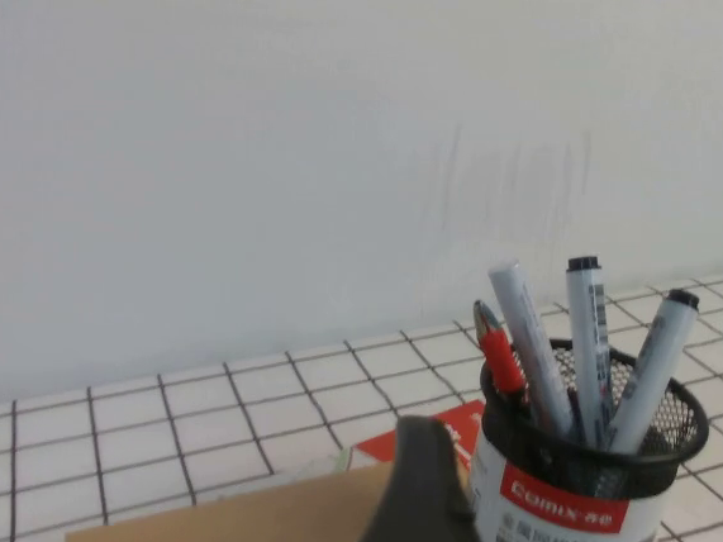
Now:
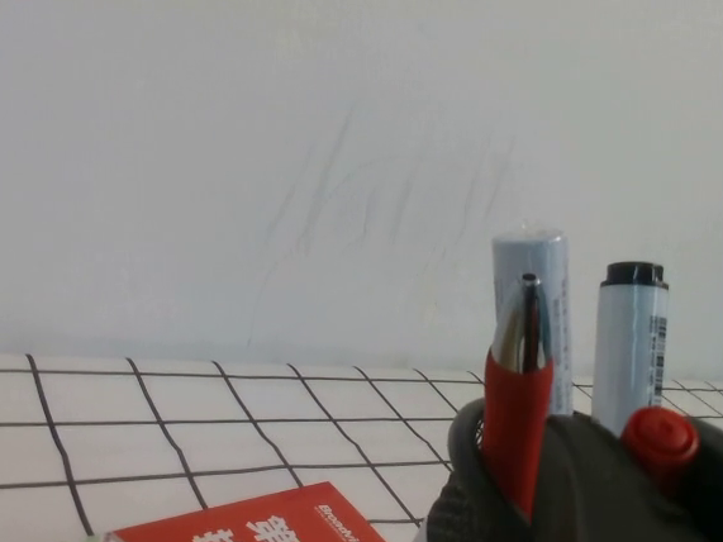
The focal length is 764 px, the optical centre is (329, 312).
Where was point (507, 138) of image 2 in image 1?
[582, 118]
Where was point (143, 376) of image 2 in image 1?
[356, 351]
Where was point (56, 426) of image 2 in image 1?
[311, 393]
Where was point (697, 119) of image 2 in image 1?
out of view
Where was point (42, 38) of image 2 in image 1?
[251, 170]
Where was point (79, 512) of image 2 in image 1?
[334, 439]
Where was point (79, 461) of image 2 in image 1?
[328, 411]
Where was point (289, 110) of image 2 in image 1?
[409, 157]
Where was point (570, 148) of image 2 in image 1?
[642, 107]
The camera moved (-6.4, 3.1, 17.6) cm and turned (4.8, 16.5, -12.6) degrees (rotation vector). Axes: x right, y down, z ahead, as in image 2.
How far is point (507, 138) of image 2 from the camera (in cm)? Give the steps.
Match in image 1: (582, 118)
Lens distortion: small
With the camera's turn undone = (582, 118) rotated by (-4.8, -16.5, 12.6) degrees = (379, 226)
Parallax in x = 379 − 507 = -128 px
Pixels from centre = 379 − 329 = 50 px
Depth = (focal length × move right − pixels from centre × move ahead) ÷ parallax = (764 × (-6.4) − 50 × 17.6) ÷ (-128) = (-4889.6 − 880) ÷ (-128) = -5769.6 ÷ (-128) = 45.1 cm
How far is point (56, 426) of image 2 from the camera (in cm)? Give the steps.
Match in image 1: (311, 393)
Lens distortion: small
With the camera's turn undone = (311, 393) rotated by (-4.8, -16.5, 12.6) degrees = (57, 433)
Parallax in y = 433 − 426 = 7 px, too small to triangulate
Estimated depth ≈ 31.8 cm
